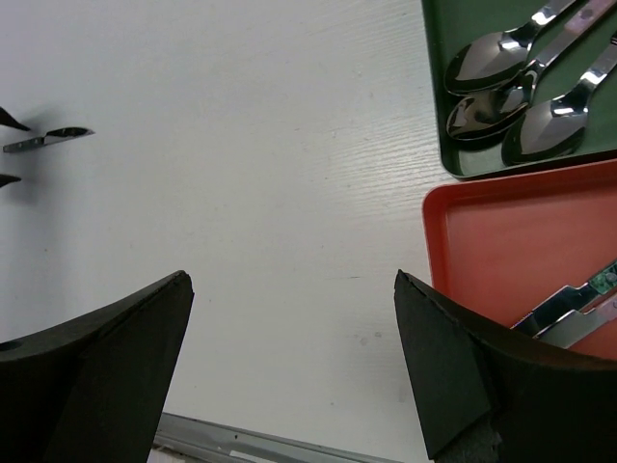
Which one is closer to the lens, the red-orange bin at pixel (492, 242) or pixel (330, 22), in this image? red-orange bin at pixel (492, 242)
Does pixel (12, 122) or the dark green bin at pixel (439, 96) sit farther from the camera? pixel (12, 122)
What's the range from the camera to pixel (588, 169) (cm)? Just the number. 21.9
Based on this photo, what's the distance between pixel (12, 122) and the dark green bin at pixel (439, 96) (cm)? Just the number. 60.3
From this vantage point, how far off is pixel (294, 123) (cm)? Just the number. 36.1
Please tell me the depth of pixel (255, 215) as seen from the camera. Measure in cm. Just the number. 38.3
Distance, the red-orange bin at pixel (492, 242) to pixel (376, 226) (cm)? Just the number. 9.1
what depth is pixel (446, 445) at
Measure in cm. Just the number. 9.4
